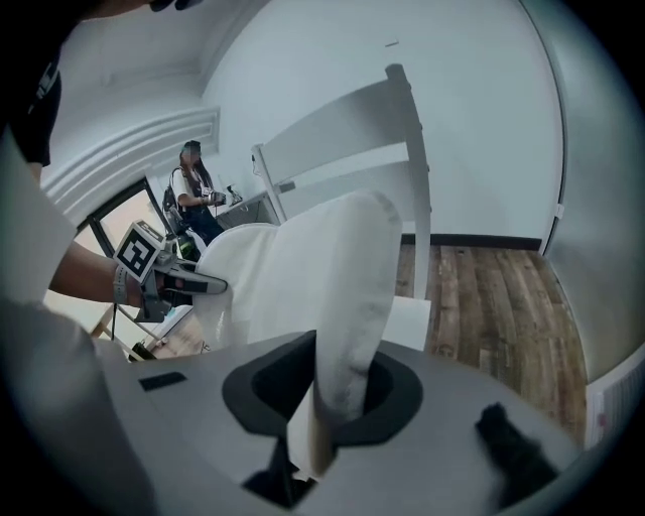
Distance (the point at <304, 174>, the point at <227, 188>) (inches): 35.8
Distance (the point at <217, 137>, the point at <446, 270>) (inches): 121.8
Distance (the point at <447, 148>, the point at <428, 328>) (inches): 41.4
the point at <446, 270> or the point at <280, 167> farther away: point at <446, 270>
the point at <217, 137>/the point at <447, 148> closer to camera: point at <447, 148>
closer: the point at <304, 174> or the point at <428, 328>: point at <428, 328>
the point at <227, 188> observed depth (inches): 57.5
